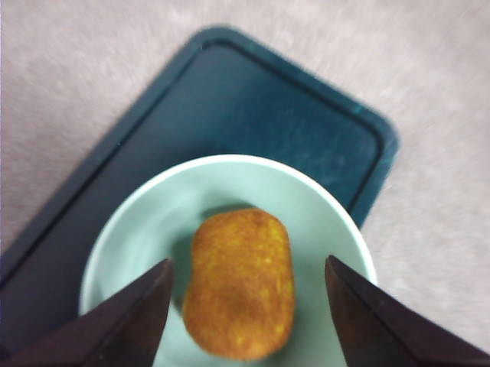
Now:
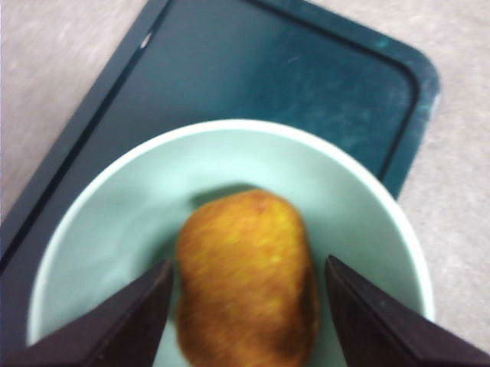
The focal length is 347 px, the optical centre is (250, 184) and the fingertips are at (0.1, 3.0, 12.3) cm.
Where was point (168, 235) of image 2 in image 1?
[183, 235]
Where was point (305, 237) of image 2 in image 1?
[290, 247]
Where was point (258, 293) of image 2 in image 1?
[253, 284]
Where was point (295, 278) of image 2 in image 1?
[281, 276]
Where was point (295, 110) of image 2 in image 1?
[286, 151]
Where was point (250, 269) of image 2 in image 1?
[248, 266]
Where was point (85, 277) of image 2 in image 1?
[120, 262]
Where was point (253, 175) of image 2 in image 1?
[252, 197]
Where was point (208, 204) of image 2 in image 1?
[217, 216]
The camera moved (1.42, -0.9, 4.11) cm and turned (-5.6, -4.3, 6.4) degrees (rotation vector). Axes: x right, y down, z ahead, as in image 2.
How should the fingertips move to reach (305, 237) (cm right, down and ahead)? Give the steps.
Match in image 1: (290, 247)
Lens distortion: small
Corrected for the turn = (290, 247) rotated by (5.6, 4.3, -6.4) degrees = (321, 207)
Shift in y = 207 - 237 = -30 px
Pixels from centre = 207 - 184 = 23 px
Depth = (focal length * move down - pixels from centre * move ahead) / shift = (347 * (-0.9) - 23 * 4.11) / (-30) = (-312.3 - 94.53) / (-30) = -406.83 / (-30) = 13.6 cm
Right of the camera = (x - centre x) * depth / focal length = (305 - 250) * 13.6 / 347 = 2.2 cm
Down from the camera = (y - centre y) * depth / focal length = (237 - 184) * 13.6 / 347 = 2.1 cm
From the fingertips = (right, down, depth) - fingertips = (2.2, 2.1, 13.6) - (0.1, 3.0, 12.3) = (2.1, -0.9, 1.3) cm
Between the fingers? maybe
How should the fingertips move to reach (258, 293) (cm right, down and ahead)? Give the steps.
Match in image 1: (253, 284)
Lens distortion: small
Corrected for the turn = (253, 284) rotated by (5.6, 4.3, -6.4) degrees = (288, 246)
Shift in y = 246 - 293 = -47 px
Pixels from centre = 246 - 184 = 62 px
Depth = (focal length * move down - pixels from centre * move ahead) / shift = (347 * (-0.9) - 62 * 4.11) / (-47) = (-312.3 - 254.82) / (-47) = -567.12 / (-47) = 12.1 cm
Right of the camera = (x - centre x) * depth / focal length = (258 - 250) * 12.1 / 347 = 0.3 cm
Down from the camera = (y - centre y) * depth / focal length = (293 - 184) * 12.1 / 347 = 3.8 cm
From the fingertips = (right, down, depth) - fingertips = (0.3, 3.8, 12.1) - (0.1, 3.0, 12.3) = (0.2, 0.8, -0.2) cm
Between the fingers? yes
